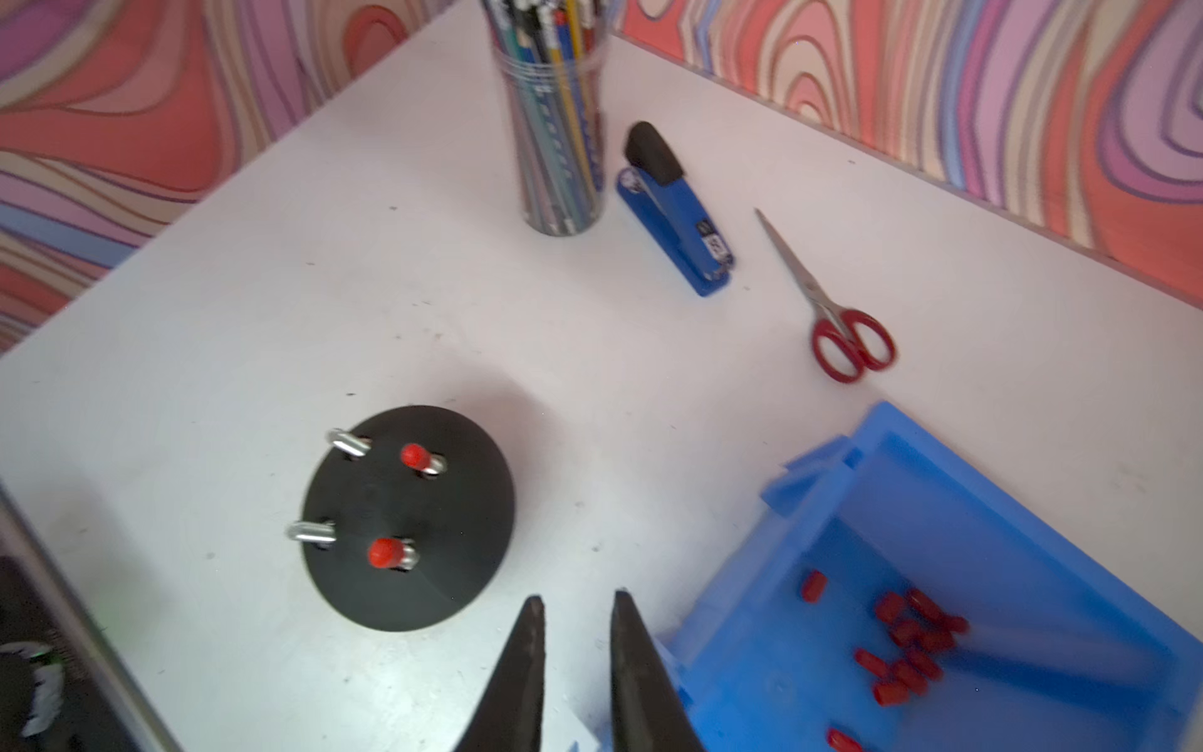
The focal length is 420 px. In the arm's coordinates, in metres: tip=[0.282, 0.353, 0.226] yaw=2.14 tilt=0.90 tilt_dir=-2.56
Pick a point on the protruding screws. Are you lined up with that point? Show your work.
Protruding screws: at (313, 532)
Going straight down, the gripper lands at: (586, 594)
Error right in the image ≈ -0.126 m
Error up in the image ≈ 0.025 m
Image right, in the arm's axes = (cos(yaw), sin(yaw)) = (cos(2.14), sin(2.14)) = (-0.539, 0.842)
Image up, in the arm's axes = (-sin(yaw), cos(yaw)) = (-0.842, -0.539)
Move = error right × image right + error up × image up = -0.126 × (-0.539, 0.842) + 0.025 × (-0.842, -0.539) = (0.047, -0.120) m
New position = tip + move = (0.282, 0.353) + (0.047, -0.120) = (0.329, 0.233) m
Distance to move = √(0.047² + (-0.120)²) = 0.129 m
Lined up (within 0.02 m)? 0.129 ≥ 0.02, so no
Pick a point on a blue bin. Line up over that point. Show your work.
Blue bin: at (1054, 559)
Going straight down, the gripper lands at: (586, 594)
Error right in the image ≈ 0.218 m
Error up in the image ≈ 0.017 m
Image right, in the arm's axes = (cos(yaw), sin(yaw)) = (cos(2.14), sin(2.14)) = (-0.539, 0.842)
Image up, in the arm's axes = (-sin(yaw), cos(yaw)) = (-0.842, -0.539)
Move = error right × image right + error up × image up = 0.218 × (-0.539, 0.842) + 0.017 × (-0.842, -0.539) = (-0.132, 0.174) m
New position = tip + move = (0.282, 0.353) + (-0.132, 0.174) = (0.150, 0.527) m
Distance to move = √((-0.132)² + 0.174²) = 0.218 m
Lined up before the move (within 0.02 m)? 0.218 ≥ 0.02, so no
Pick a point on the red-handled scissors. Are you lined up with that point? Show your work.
Red-handled scissors: at (854, 344)
Going straight down, the gripper lands at: (586, 594)
Error right in the image ≈ 0.227 m
Error up in the image ≈ 0.180 m
Image right, in the arm's axes = (cos(yaw), sin(yaw)) = (cos(2.14), sin(2.14)) = (-0.539, 0.842)
Image up, in the arm's axes = (-sin(yaw), cos(yaw)) = (-0.842, -0.539)
Move = error right × image right + error up × image up = 0.227 × (-0.539, 0.842) + 0.180 × (-0.842, -0.539) = (-0.274, 0.094) m
New position = tip + move = (0.282, 0.353) + (-0.274, 0.094) = (0.008, 0.447) m
Distance to move = √((-0.274)² + 0.094²) = 0.290 m
Lined up (within 0.02 m)? 0.290 ≥ 0.02, so no
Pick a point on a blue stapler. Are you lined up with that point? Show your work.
Blue stapler: at (676, 214)
Going straight down, the gripper lands at: (586, 594)
Error right in the image ≈ 0.077 m
Error up in the image ≈ 0.278 m
Image right, in the arm's axes = (cos(yaw), sin(yaw)) = (cos(2.14), sin(2.14)) = (-0.539, 0.842)
Image up, in the arm's axes = (-sin(yaw), cos(yaw)) = (-0.842, -0.539)
Move = error right × image right + error up × image up = 0.077 × (-0.539, 0.842) + 0.278 × (-0.842, -0.539) = (-0.276, -0.085) m
New position = tip + move = (0.282, 0.353) + (-0.276, -0.085) = (0.006, 0.268) m
Distance to move = √((-0.276)² + (-0.085)²) = 0.289 m
Lined up (within 0.02 m)? 0.289 ≥ 0.02, so no
